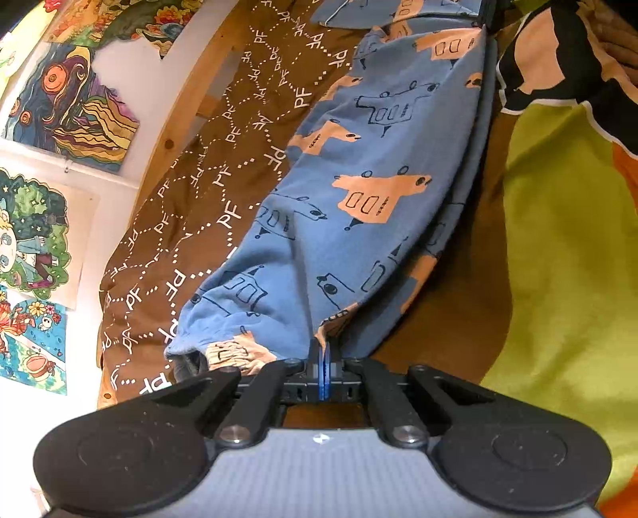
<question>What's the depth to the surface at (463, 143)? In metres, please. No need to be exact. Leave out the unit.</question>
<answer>0.16</answer>
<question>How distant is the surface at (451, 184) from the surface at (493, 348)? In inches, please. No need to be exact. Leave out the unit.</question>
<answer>4</answer>
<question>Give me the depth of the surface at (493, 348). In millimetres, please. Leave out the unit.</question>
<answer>111</answer>
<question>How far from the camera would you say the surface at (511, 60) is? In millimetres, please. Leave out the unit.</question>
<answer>136</answer>
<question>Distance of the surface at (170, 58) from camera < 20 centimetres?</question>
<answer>No.</answer>
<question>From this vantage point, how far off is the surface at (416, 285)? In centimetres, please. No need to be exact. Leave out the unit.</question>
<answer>16</answer>
